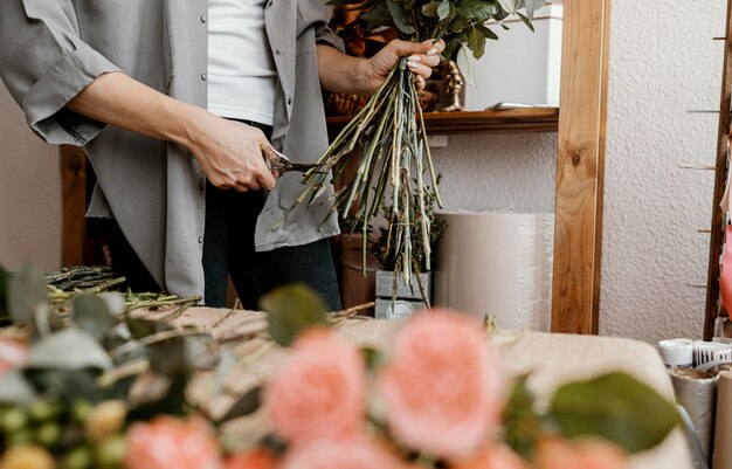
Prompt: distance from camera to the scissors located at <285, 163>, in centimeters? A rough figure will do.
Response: About 143 centimeters

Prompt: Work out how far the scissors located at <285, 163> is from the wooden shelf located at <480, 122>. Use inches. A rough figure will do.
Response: About 31 inches

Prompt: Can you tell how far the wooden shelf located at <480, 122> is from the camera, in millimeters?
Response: About 2116 millimeters

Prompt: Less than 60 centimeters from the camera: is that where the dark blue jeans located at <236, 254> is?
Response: No

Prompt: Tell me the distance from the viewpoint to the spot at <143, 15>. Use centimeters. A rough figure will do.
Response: About 147 centimeters

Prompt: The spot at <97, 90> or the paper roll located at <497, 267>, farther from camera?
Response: The paper roll located at <497, 267>

